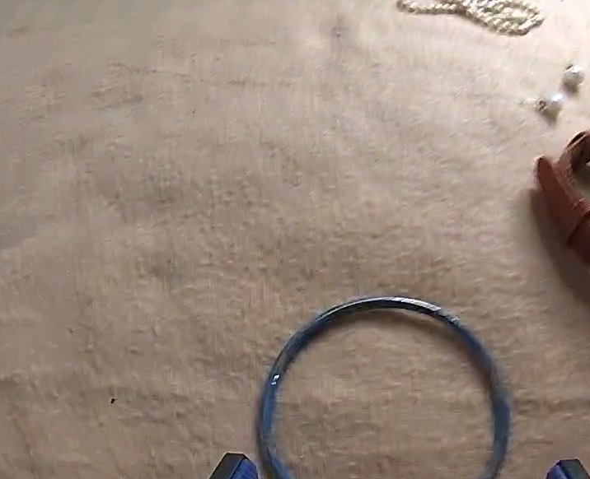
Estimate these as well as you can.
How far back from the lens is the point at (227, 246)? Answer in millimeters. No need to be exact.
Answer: 159 millimetres
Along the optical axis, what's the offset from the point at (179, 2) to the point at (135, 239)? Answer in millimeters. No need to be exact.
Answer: -81 millimetres
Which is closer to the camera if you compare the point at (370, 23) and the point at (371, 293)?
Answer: the point at (371, 293)
